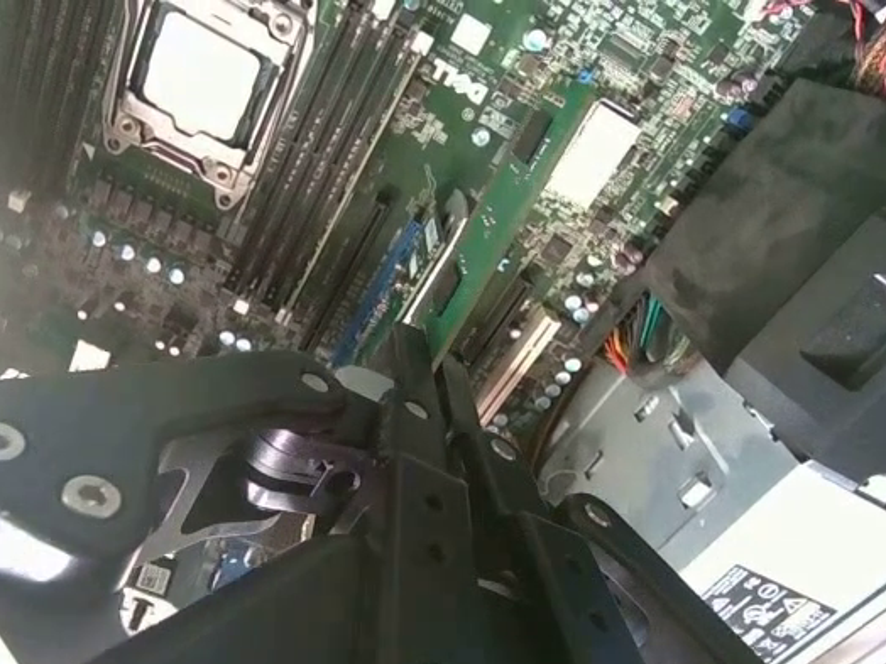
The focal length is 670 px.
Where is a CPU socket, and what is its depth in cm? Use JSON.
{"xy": [208, 71], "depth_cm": 28.8}
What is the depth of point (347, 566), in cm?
8.7
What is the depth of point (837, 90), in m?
0.241
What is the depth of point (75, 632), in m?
0.071
